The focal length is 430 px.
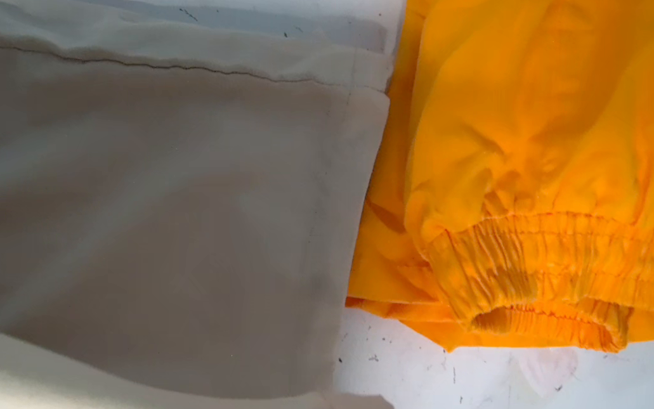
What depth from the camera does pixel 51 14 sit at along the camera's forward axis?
229 millimetres

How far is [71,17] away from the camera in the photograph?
0.230m

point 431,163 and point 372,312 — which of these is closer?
point 431,163

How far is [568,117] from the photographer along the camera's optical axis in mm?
205

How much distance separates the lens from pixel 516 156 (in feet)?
0.692

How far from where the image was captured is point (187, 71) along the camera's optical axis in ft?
0.750

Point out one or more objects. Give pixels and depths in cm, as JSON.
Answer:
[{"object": "orange shorts", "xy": [605, 90], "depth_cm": 20.2}]

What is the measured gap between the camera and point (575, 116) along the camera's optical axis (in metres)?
0.204

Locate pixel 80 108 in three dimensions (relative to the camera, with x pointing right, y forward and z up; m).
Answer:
(-0.134, 0.225, 0.048)

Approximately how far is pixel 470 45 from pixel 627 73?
0.067 meters

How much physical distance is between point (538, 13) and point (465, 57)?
0.128 feet

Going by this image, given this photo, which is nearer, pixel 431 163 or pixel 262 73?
pixel 431 163

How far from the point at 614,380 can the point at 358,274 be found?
0.179 meters

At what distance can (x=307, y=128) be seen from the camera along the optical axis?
0.241 m

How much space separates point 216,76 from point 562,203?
184 millimetres

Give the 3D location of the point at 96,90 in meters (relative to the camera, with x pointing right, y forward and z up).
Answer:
(-0.125, 0.225, 0.057)

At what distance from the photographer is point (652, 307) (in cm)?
23.4
